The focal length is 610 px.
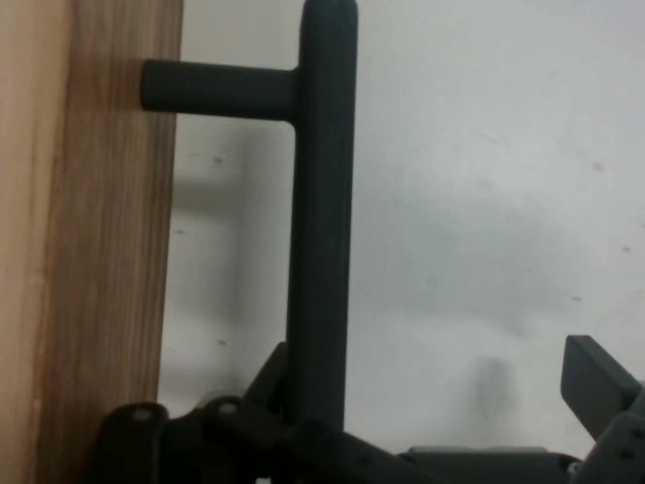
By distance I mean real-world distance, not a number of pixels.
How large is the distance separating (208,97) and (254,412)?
6.9 cm

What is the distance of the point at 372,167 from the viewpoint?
236mm

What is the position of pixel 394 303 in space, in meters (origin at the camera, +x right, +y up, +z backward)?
(0.027, -0.024, -0.232)

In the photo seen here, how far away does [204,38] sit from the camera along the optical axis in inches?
9.35

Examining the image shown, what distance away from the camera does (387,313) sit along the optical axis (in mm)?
231

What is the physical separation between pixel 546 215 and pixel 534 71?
0.058 metres

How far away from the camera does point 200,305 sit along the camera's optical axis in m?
0.226

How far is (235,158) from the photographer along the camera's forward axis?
233 millimetres

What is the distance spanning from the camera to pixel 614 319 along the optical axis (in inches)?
9.39

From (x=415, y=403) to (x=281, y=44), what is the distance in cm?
14.7

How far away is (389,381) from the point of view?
0.229 meters

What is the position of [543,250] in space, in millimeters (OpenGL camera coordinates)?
(86, -4, -238)

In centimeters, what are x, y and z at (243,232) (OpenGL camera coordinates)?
(-3.0, 0.3, -23.0)

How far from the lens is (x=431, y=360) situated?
0.231 metres

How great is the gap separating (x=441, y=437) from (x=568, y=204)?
10.3cm

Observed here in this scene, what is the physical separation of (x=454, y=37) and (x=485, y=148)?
46 mm

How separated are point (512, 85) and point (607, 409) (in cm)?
14.1

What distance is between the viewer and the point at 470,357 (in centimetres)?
23.2
